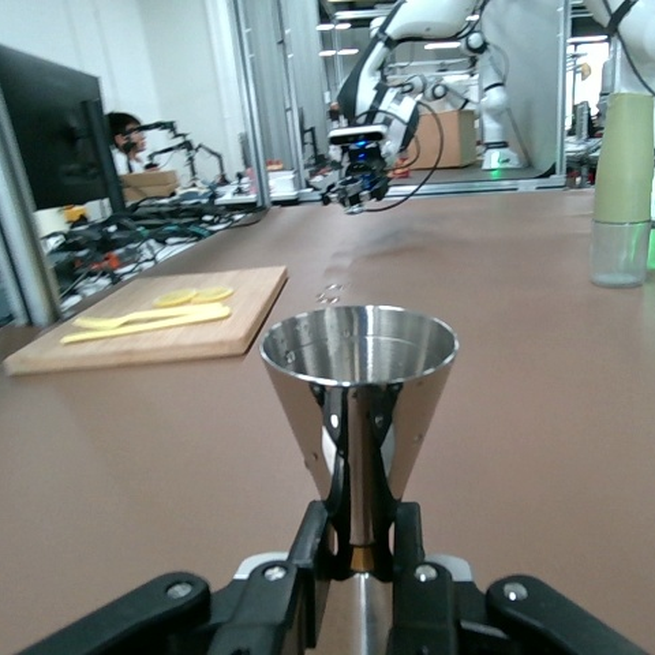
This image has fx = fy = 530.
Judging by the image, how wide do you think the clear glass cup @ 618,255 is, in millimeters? 69
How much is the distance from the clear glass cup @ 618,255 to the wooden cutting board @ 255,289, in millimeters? 476
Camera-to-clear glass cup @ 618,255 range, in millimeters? 663
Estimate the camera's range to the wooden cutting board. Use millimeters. 720
